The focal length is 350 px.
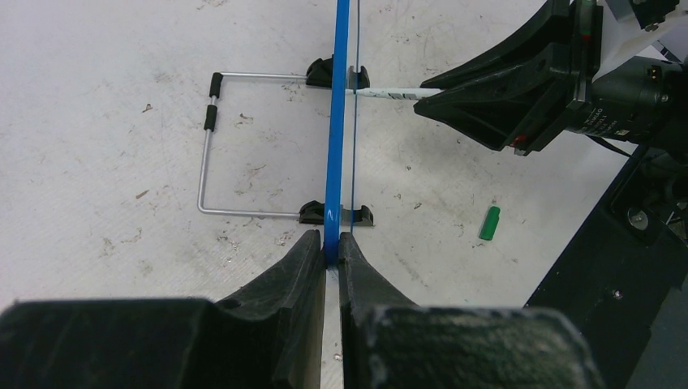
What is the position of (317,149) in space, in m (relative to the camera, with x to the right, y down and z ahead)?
(-0.026, -0.053, 0.380)

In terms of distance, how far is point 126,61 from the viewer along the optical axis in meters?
0.36

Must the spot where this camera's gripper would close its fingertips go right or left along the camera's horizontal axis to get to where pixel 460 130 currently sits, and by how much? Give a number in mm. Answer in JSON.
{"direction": "right", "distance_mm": 107}

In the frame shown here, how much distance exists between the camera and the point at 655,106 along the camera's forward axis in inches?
8.80

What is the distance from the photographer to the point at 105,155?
0.33 meters

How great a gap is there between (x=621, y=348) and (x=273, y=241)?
1.303 ft

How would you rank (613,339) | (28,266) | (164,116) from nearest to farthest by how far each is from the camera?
(28,266), (164,116), (613,339)

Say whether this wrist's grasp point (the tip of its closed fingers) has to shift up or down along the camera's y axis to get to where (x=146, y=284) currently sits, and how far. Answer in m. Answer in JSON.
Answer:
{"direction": "down", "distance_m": 0.058}

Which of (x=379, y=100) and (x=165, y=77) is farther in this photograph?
(x=379, y=100)

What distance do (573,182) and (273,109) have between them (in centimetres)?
37.9

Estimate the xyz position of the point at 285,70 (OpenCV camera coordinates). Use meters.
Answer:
(-0.064, -0.148, 0.402)

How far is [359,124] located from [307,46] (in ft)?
0.38

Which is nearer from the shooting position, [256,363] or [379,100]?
[256,363]

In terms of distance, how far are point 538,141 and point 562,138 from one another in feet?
0.81

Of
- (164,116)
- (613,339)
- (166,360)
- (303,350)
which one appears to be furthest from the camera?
(613,339)

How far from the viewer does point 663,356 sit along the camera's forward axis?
0.39 metres

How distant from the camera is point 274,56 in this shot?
1.326 feet

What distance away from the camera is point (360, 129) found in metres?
0.40

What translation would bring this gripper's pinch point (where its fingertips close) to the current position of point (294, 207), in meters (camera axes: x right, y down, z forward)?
(-0.043, -0.008, 0.206)

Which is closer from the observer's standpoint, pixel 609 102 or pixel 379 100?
pixel 609 102

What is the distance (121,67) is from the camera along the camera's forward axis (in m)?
0.36

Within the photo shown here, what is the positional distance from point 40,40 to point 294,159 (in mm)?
283

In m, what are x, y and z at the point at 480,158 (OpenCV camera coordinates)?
(0.167, -0.049, 0.421)

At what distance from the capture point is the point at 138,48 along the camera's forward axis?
0.37 m

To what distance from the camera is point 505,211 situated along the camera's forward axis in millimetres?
406

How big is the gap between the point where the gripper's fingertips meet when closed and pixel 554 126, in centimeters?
18.8

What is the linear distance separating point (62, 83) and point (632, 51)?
0.46m
